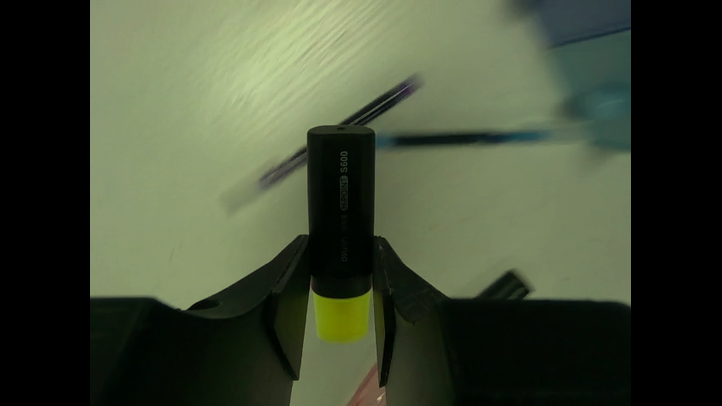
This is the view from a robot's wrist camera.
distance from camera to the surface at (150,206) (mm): 212
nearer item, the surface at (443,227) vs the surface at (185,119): surface at (185,119)
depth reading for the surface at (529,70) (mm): 208
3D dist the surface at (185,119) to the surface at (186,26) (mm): 51
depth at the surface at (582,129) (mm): 221
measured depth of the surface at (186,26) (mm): 184
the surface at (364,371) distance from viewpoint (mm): 267
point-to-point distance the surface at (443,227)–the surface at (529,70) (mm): 115
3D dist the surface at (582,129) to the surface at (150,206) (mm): 290
